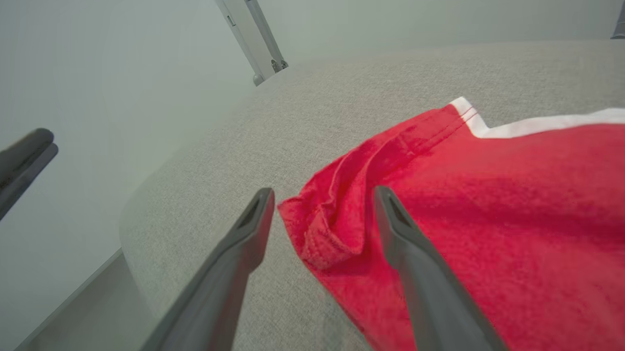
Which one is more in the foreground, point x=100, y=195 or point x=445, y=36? point x=445, y=36
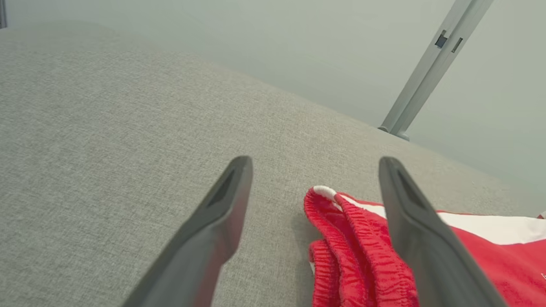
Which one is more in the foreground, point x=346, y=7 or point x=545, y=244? point x=545, y=244
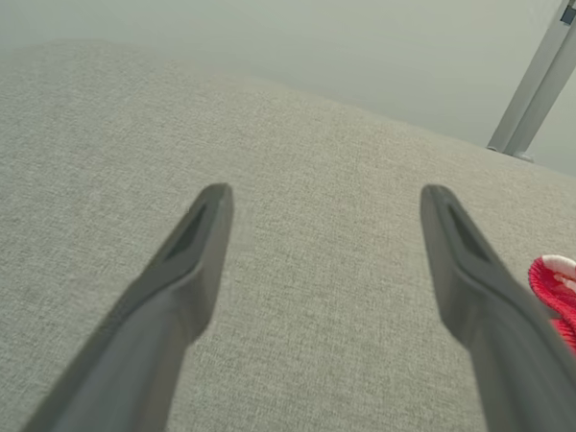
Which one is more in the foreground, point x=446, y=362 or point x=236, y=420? point x=236, y=420
